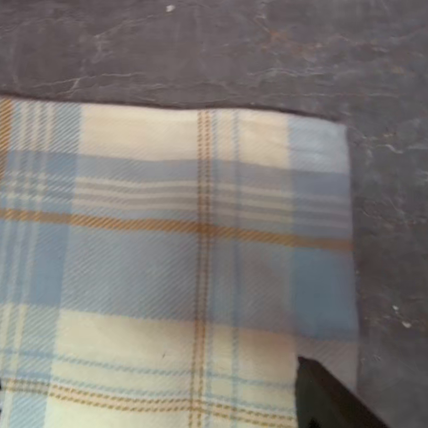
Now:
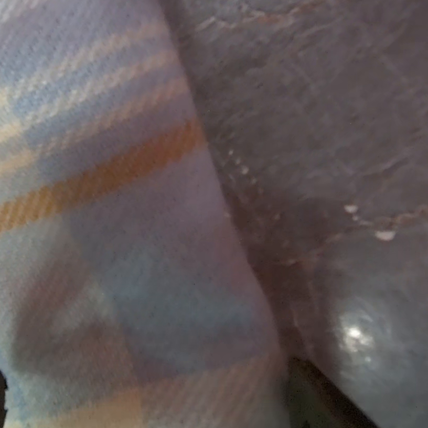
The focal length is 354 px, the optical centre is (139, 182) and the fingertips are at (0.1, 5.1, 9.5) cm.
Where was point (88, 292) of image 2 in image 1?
[284, 284]
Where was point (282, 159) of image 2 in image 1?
[373, 275]
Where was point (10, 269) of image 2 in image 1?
[257, 258]
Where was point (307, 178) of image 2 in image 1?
[381, 287]
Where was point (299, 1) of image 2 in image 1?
[396, 221]
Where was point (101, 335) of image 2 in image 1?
[283, 305]
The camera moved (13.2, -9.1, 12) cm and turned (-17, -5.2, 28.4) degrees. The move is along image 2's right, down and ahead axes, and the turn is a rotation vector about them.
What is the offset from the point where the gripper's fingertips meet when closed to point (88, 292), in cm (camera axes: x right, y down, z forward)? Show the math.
Same point in image 1: (284, 284)
Lens distortion: small
With the camera's turn undone = (284, 284) rotated by (17, 5.2, -28.4) degrees = (327, 91)
Parallax in x = 327 - 88 = 239 px
Pixels from centre = 327 - 139 = 188 px
Depth = (focal length · move right - pixels from centre · move ahead) / parallax = (354 · 13.2 - 188 · 12) / 239 = (4672.8 - 2256) / 239 = 2416.8 / 239 = 10.1 cm
Right of the camera ≈ -1.5 cm
Down from the camera ≈ 2.9 cm
From the fingertips = (right, down, depth) - fingertips = (-1.5, 2.9, 10.1) - (0.1, 5.1, 9.5) = (-1.6, -2.2, 0.6) cm
Would closing now pinch that exact spot? maybe
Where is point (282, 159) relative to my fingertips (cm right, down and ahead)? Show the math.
Same point in image 1: (373, 275)
Lens distortion: small
With the camera's turn undone = (373, 275) rotated by (17, 5.2, -28.4) degrees = (417, 34)
Parallax in x = 417 - 282 = 135 px
Pixels from centre = 417 - 139 = 278 px
Depth = (focal length · move right - pixels from centre · move ahead) / parallax = (354 · 13.2 - 278 · 12) / 135 = (4672.8 - 3336) / 135 = 1336.8 / 135 = 9.9 cm
Right of the camera = (x - centre x) · depth / focal length = (282 - 139) · 9.9 / 354 = 4.0 cm
Down from the camera = (y - centre y) · depth / focal length = (159 - 182) · 9.9 / 354 = -0.6 cm
From the fingertips = (right, down, depth) - fingertips = (4.0, -0.6, 9.9) - (0.1, 5.1, 9.5) = (3.9, -5.7, 0.4) cm
Would closing now pinch that exact spot? no
